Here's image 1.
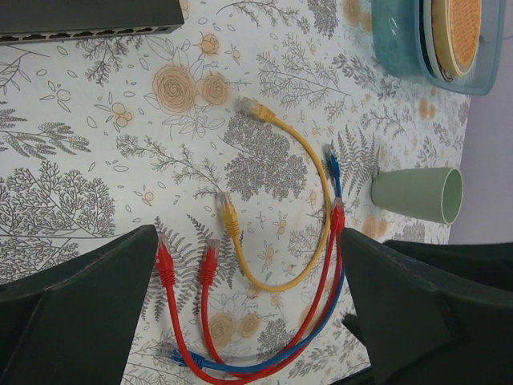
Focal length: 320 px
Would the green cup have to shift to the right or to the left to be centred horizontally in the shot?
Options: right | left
left
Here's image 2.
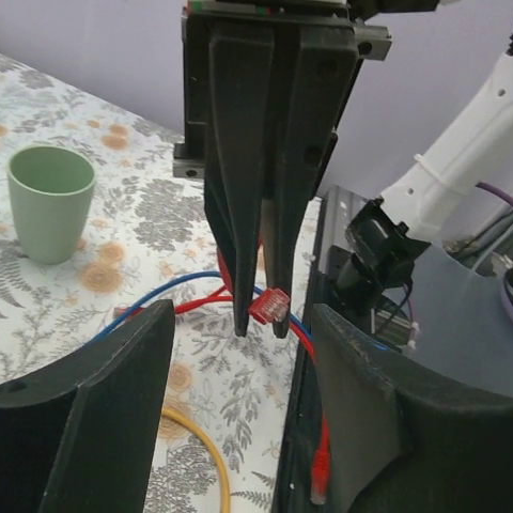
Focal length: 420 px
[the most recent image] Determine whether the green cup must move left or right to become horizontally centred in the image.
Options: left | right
right
